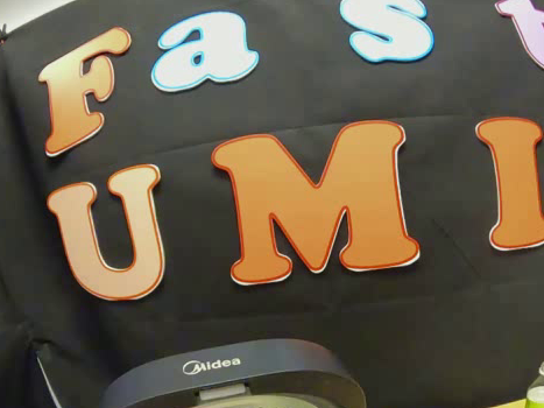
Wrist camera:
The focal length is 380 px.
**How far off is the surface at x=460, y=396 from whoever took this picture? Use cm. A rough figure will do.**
61 centimetres

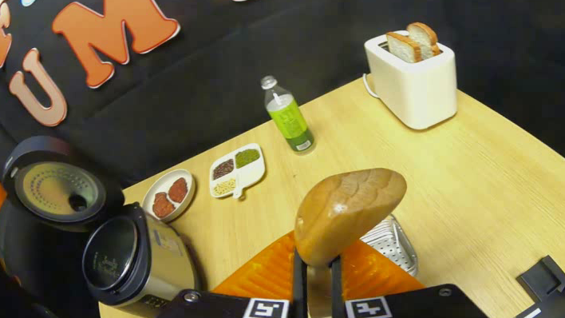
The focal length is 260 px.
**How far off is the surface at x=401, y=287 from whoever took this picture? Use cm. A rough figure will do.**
8 centimetres

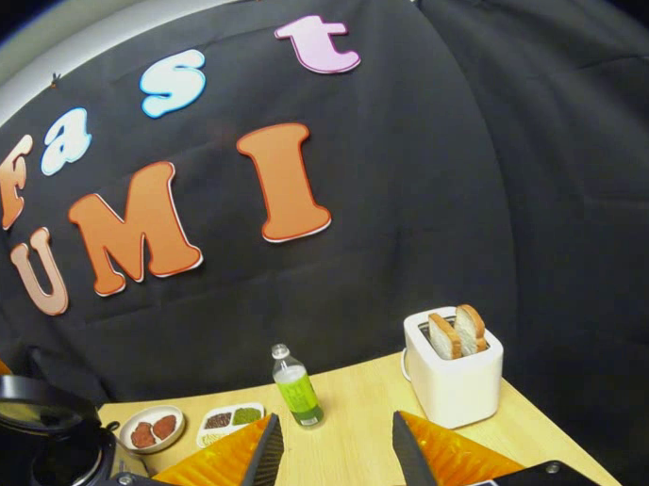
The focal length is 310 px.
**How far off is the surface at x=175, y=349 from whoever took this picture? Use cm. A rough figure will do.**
70 centimetres

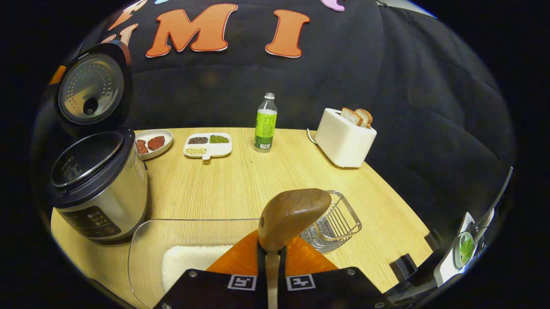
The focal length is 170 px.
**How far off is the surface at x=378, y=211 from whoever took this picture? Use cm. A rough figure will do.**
34 centimetres

